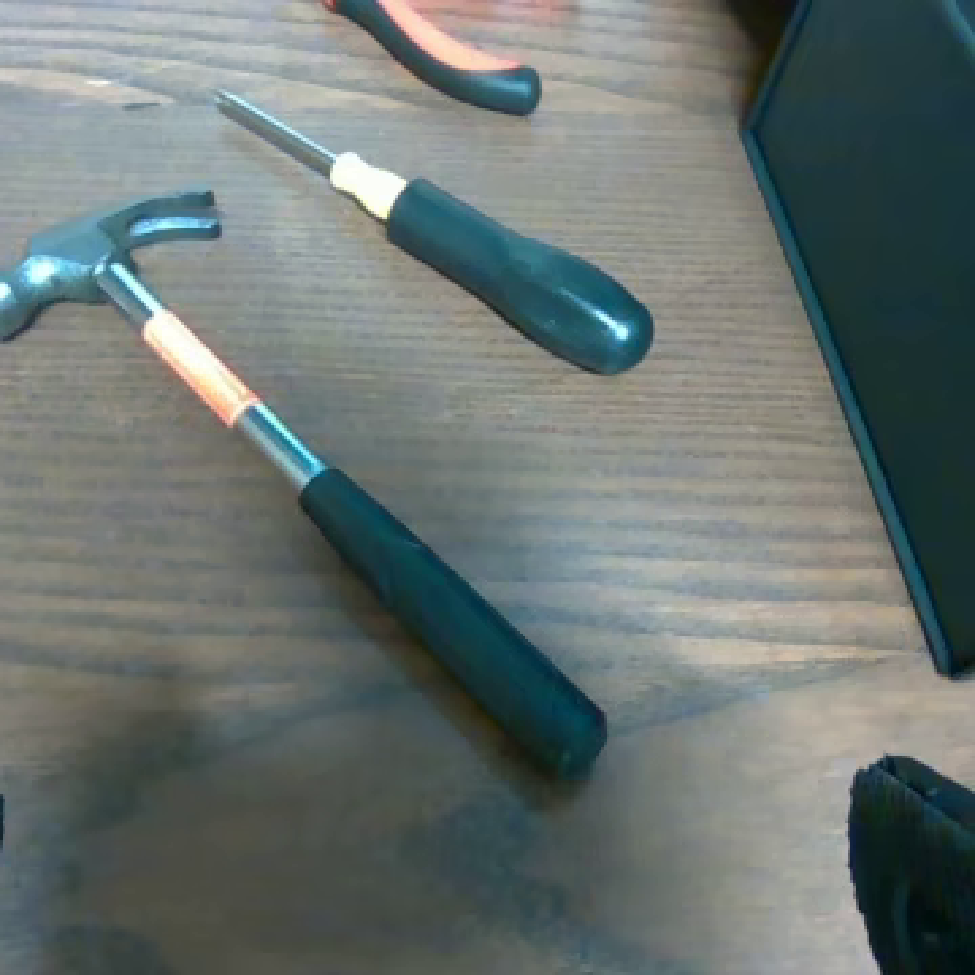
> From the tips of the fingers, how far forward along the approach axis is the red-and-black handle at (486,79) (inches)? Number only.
8.7
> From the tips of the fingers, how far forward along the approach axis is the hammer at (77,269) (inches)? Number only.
5.8
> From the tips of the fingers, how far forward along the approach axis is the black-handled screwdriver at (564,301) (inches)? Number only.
5.7
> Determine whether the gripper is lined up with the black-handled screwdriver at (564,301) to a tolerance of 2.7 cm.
no
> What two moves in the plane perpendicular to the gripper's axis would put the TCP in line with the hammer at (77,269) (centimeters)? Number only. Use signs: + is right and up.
-8.6, +2.6
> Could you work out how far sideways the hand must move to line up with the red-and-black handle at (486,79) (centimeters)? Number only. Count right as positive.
+1.7
